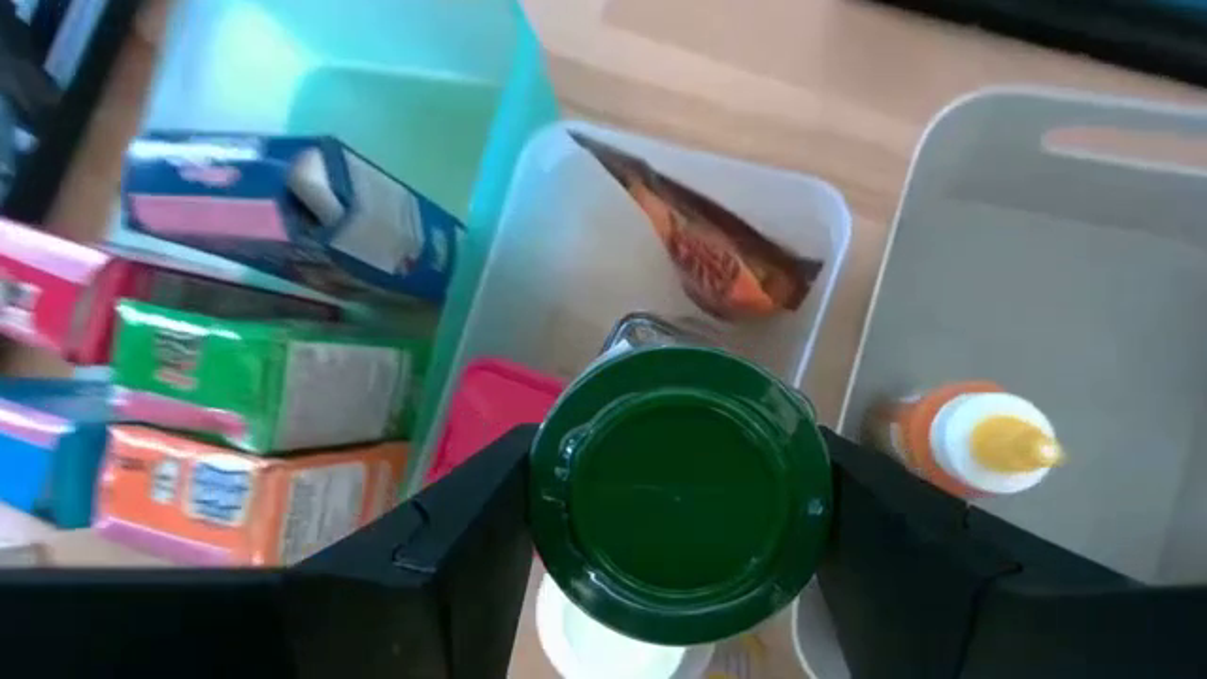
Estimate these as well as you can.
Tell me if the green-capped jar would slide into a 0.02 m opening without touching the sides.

no

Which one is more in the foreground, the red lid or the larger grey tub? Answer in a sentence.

Of the red lid and the larger grey tub, the camera is closer to the red lid.

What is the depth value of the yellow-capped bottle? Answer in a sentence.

The camera sees the yellow-capped bottle at a depth of 0.161 m.

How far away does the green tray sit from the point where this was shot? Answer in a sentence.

The image puts the green tray at a depth of 0.339 m.

